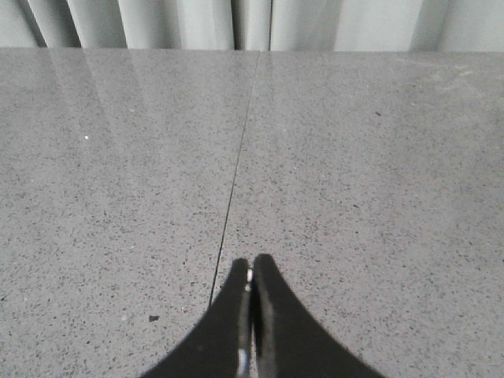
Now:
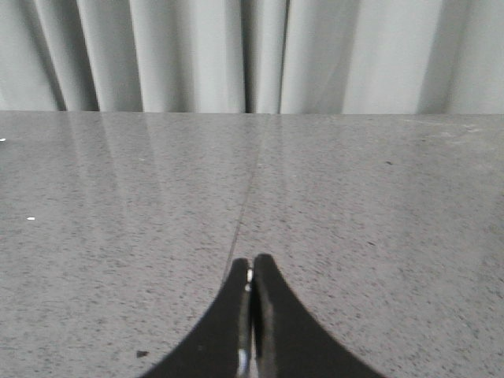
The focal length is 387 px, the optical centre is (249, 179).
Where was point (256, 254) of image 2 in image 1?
[250, 219]
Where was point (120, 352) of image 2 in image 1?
[134, 317]
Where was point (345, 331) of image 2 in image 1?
[329, 295]
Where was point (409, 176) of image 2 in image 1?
[397, 130]
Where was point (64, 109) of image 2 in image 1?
[43, 46]
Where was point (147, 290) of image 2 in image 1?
[153, 256]
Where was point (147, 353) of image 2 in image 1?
[158, 317]
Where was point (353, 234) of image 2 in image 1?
[339, 196]
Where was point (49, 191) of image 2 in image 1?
[44, 149]
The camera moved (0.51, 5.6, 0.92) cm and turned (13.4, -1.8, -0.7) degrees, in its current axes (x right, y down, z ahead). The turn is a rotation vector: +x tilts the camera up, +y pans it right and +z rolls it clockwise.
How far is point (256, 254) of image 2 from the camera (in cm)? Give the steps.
Match in image 1: (250, 219)
Lens distortion: small
Corrected for the turn = (250, 219) rotated by (-13.4, 1.8, 0.7) degrees = (262, 315)
Parallax in y = 315 − 254 = 61 px
Pixels from centre = 315 − 179 = 136 px
Depth = (focal length × move down − pixels from centre × move ahead) / parallax = (387 × 5.6 − 136 × 0.92) / 61 = (2167.2 − 125.12) / 61 = 2042.08 / 61 = 33.5 cm
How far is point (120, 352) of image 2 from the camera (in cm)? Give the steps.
Match in image 1: (134, 317)
Lens distortion: small
Corrected for the turn = (134, 317) rotated by (-13.4, 1.8, 0.7) degrees = (132, 427)
Parallax in y = 427 − 352 = 75 px
Pixels from centre = 427 − 179 = 248 px
Depth = (focal length × move down − pixels from centre × move ahead) / parallax = (387 × 5.6 − 248 × 0.92) / 75 = (2167.2 − 228.16) / 75 = 1939.04 / 75 = 25.9 cm
